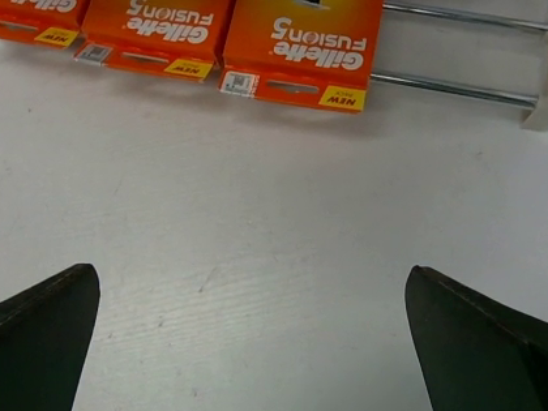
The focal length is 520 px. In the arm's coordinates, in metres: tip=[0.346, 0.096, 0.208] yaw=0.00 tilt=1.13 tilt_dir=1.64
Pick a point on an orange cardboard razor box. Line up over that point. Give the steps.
Orange cardboard razor box: pixel (308, 9)
Where the gripper would land: (286, 309)
Error right in the picture ≈ 0.021 m
Error up in the picture ≈ 0.195 m
Picture right, in the arm's axes = (cos(yaw), sin(yaw)) = (cos(0.00), sin(0.00)) = (1.000, 0.000)
Picture up, in the arm's axes = (-sin(yaw), cos(yaw)) = (0.000, 1.000)
Move = error right · picture right + error up · picture up = 0.021 · (1.000, 0.000) + 0.195 · (0.000, 1.000) = (0.021, 0.195) m
Goal = tip + move = (0.346, 0.096) + (0.021, 0.195) = (0.367, 0.291) m
Distance to move = √(0.021² + 0.195²) = 0.196 m
Lined up already (within 0.02 m)? 0.196 ≥ 0.02, so no
